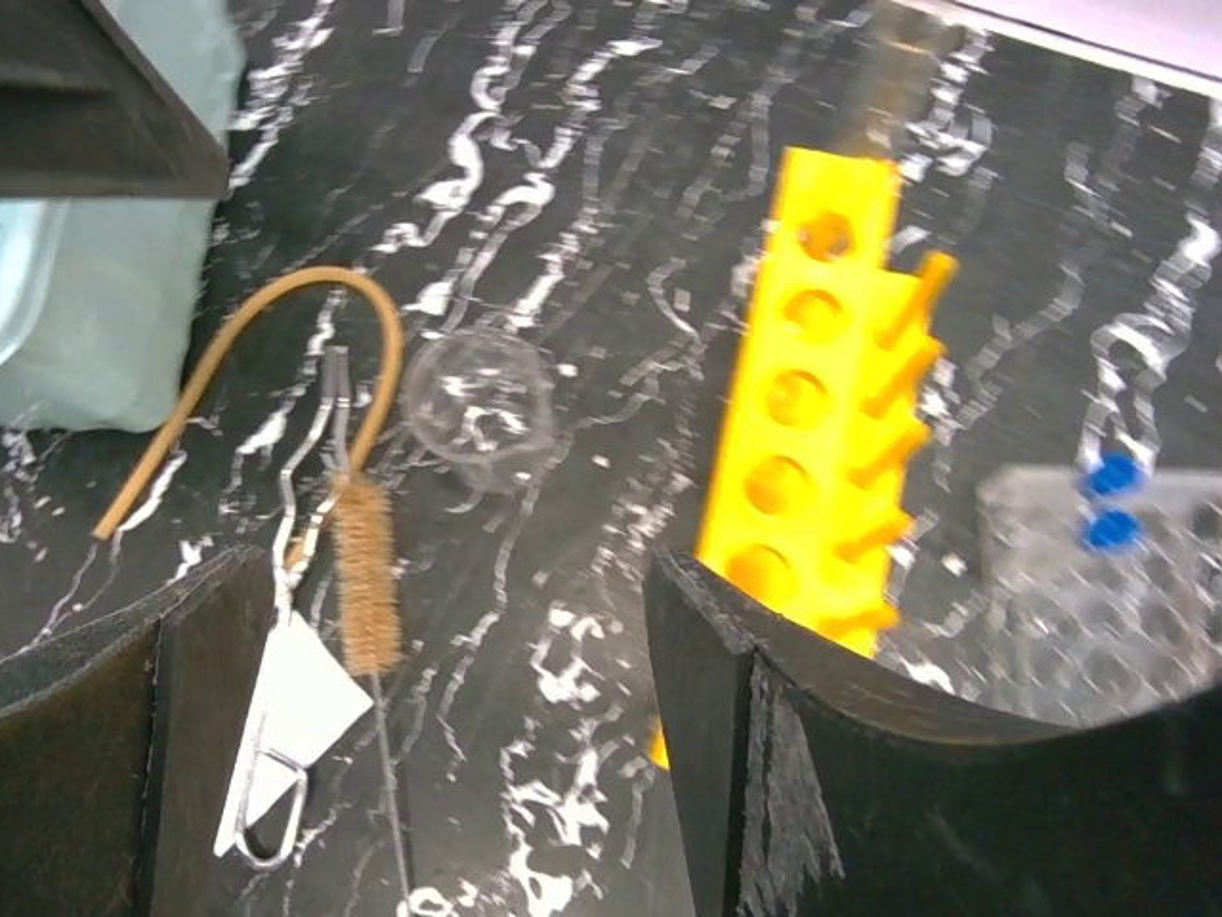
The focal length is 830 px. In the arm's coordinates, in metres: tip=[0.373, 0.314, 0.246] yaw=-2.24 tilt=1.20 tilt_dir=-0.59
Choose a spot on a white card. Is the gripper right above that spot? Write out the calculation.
White card: pixel (312, 698)
Where the gripper would land: (577, 668)
Offset right in the image ≈ -0.121 m
Offset up in the image ≈ -0.009 m
Image right, in the arm's axes = (cos(yaw), sin(yaw)) = (cos(-2.24), sin(-2.24)) = (-0.620, -0.784)
Image up, in the arm's axes = (-sin(yaw), cos(yaw)) = (0.784, -0.620)
Move = offset right · image right + offset up · image up = -0.121 · (-0.620, -0.784) + (-0.009) · (0.784, -0.620) = (0.068, 0.100) m
Goal = tip + move = (0.373, 0.314) + (0.068, 0.100) = (0.441, 0.414) m
Distance to move = √(0.068² + 0.100²) = 0.121 m
Lined up (within 0.02 m)? 0.121 ≥ 0.02, so no
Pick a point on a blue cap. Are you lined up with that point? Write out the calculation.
Blue cap: pixel (1116, 526)
Where the gripper would land: (577, 668)
Offset right in the image ≈ 0.182 m
Offset up in the image ≈ 0.032 m
Image right, in the arm's axes = (cos(yaw), sin(yaw)) = (cos(-2.24), sin(-2.24)) = (-0.620, -0.784)
Image up, in the arm's axes = (-sin(yaw), cos(yaw)) = (0.784, -0.620)
Move = offset right · image right + offset up · image up = 0.182 · (-0.620, -0.784) + 0.032 · (0.784, -0.620) = (-0.088, -0.163) m
Goal = tip + move = (0.373, 0.314) + (-0.088, -0.163) = (0.285, 0.151) m
Distance to move = √((-0.088)² + (-0.163)²) = 0.185 m
Lined up (within 0.02 m)? 0.185 ≥ 0.02, so no
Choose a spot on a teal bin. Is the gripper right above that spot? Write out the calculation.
Teal bin: pixel (63, 277)
Where the gripper would land: (577, 668)
Offset right in the image ≈ -0.181 m
Offset up in the image ≈ 0.143 m
Image right, in the arm's axes = (cos(yaw), sin(yaw)) = (cos(-2.24), sin(-2.24)) = (-0.620, -0.784)
Image up, in the arm's axes = (-sin(yaw), cos(yaw)) = (0.784, -0.620)
Move = offset right · image right + offset up · image up = -0.181 · (-0.620, -0.784) + 0.143 · (0.784, -0.620) = (0.224, 0.053) m
Goal = tip + move = (0.373, 0.314) + (0.224, 0.053) = (0.597, 0.367) m
Distance to move = √(0.224² + 0.053²) = 0.230 m
Lined up (within 0.02 m)? 0.230 ≥ 0.02, so no
